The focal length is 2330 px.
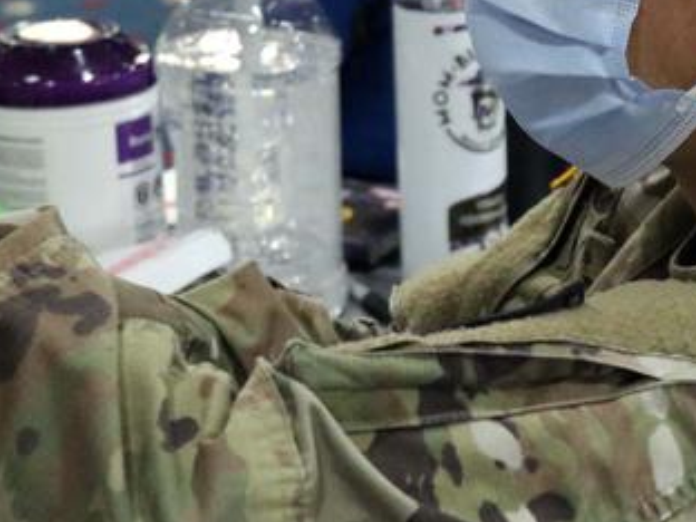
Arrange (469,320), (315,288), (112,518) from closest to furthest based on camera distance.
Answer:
(112,518) → (469,320) → (315,288)

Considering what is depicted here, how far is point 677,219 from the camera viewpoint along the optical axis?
1423 mm

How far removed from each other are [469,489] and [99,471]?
0.53 feet

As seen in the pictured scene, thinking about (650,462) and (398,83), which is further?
(398,83)

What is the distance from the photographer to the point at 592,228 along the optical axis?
1504 millimetres

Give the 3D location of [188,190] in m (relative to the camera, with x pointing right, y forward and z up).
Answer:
(-0.13, 1.98, 0.06)

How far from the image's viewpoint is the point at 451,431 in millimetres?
1033

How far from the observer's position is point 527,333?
1.08 metres

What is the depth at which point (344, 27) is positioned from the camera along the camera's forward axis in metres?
2.26

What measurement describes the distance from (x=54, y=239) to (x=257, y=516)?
0.17 m

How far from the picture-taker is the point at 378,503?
100 centimetres

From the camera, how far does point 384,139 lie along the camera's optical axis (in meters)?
2.25

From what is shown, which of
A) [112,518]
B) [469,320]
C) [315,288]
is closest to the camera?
[112,518]

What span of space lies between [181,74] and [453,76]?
0.80 ft

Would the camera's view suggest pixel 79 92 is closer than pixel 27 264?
No

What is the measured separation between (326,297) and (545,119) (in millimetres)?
570

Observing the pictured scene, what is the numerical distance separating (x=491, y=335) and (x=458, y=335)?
0.05 ft

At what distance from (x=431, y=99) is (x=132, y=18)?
120 inches

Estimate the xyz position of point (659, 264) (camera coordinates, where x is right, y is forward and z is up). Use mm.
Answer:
(191, 1423, -2)

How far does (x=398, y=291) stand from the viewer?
5.35ft

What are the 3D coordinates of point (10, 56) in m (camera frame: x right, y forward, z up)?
(-0.25, 1.78, 0.15)

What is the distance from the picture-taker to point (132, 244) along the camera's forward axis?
1815 mm
